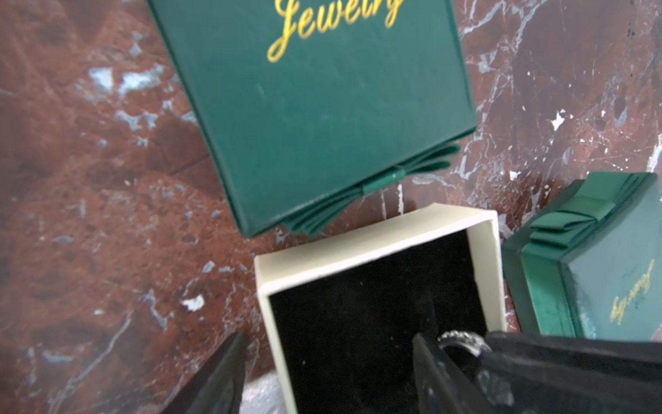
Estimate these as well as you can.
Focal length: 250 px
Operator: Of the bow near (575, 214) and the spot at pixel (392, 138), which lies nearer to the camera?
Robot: The spot at pixel (392, 138)
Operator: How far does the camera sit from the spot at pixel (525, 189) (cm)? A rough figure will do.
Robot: 15 cm
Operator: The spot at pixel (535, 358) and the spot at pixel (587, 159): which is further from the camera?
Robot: The spot at pixel (587, 159)
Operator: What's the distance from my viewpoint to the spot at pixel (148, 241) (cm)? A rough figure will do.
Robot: 8 cm
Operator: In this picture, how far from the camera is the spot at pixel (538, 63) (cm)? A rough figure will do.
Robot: 15 cm
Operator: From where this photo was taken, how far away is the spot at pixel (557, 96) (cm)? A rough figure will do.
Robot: 16 cm
